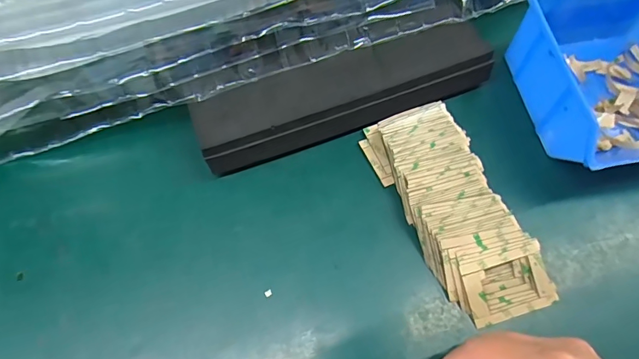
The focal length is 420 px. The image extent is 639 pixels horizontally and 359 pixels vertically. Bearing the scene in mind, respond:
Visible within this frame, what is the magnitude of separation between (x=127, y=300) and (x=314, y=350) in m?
0.124

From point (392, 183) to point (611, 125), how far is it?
0.534 ft

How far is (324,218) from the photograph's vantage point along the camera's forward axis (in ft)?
0.947

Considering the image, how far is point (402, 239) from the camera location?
278mm

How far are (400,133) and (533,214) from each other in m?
0.105

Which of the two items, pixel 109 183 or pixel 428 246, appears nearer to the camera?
pixel 428 246

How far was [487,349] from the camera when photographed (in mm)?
204

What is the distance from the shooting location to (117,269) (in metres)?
0.280

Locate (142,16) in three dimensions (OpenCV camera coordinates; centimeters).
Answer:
(-10.0, -9.2, 23.9)

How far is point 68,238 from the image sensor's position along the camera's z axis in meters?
0.291

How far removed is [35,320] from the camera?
26.9 centimetres

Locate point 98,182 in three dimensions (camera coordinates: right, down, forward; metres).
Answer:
(-0.160, 0.002, 0.306)

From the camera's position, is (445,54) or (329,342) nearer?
(329,342)

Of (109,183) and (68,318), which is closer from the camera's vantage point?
(68,318)

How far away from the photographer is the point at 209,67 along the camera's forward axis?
0.291m

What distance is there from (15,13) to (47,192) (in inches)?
5.38

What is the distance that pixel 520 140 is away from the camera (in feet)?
1.030

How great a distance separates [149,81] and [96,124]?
2.23 inches

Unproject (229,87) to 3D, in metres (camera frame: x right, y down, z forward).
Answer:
(-0.063, -0.065, 0.297)

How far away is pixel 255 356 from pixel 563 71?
0.260 metres

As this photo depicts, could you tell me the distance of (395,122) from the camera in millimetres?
303
